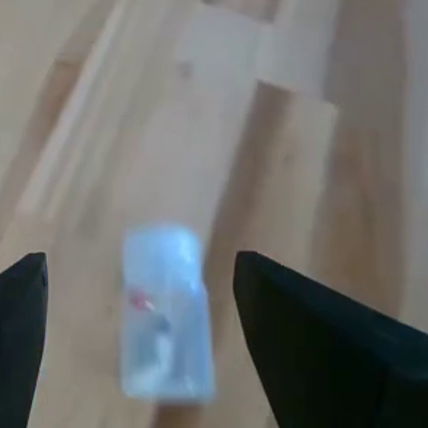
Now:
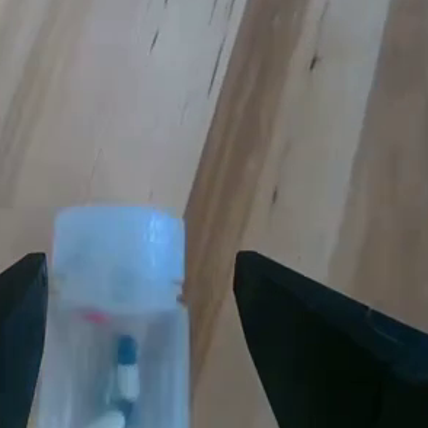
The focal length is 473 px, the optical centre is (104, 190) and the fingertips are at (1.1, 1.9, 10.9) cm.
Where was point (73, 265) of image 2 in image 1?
[130, 271]
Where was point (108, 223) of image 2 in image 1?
[151, 240]
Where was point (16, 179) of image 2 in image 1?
[101, 221]
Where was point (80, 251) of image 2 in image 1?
[135, 260]
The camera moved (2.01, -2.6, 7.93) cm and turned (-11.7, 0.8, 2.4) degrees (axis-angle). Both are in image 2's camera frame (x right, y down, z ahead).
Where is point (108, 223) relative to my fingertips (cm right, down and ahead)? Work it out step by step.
Match in image 1: (151, 240)
Lens distortion: small
Without the rotation = (151, 240) rotated by (11.7, -0.8, -2.4) degrees = (144, 141)
Disparity in y = 141 − 223 = -82 px
Pixels from centre = 141 − 190 = -49 px
Depth = (focal length × move down − pixels from centre × move ahead) / disparity = (473 × (-2.6) − (-49) × 7.93) / (-82) = (-1229.8 − (-388.57)) / (-82) = -841.23 / (-82) = 10.3 cm
Right of the camera = (x − centre x) × depth / focal length = (108 − 104) × 10.3 / 473 = 0.1 cm
Down from the camera = (y − centre y) × depth / focal length = (223 − 190) × 10.3 / 473 = 0.7 cm
Offset = (right, down, depth) − fingertips = (0.1, 0.7, 10.3) − (1.1, 1.9, 10.9) = (-1.0, -1.2, -0.6) cm
Would the fingertips close on that exact spot? maybe
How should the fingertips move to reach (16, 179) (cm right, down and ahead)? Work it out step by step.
Match in image 1: (101, 221)
Lens distortion: small
Without the rotation = (101, 221) rotated by (11.7, -0.8, -2.4) degrees = (94, 124)
Disparity in x = 94 − 16 = 78 px
Pixels from centre = 94 − 104 = -10 px
Depth = (focal length × move right − pixels from centre × move ahead) / disparity = (473 × 2.01 − (-10) × 7.93) / 78 = (950.73 − (-79.3)) / 78 = 1030.03 / 78 = 13.2 cm
Right of the camera = (x − centre x) × depth / focal length = (16 − 104) × 13.2 / 473 = -2.5 cm
Down from the camera = (y − centre y) × depth / focal length = (179 − 190) × 13.2 / 473 = -0.3 cm
Offset = (right, down, depth) − fingertips = (-2.5, -0.3, 13.2) − (1.1, 1.9, 10.9) = (-3.6, -2.2, 2.3) cm
Would the fingertips close on that exact spot? no
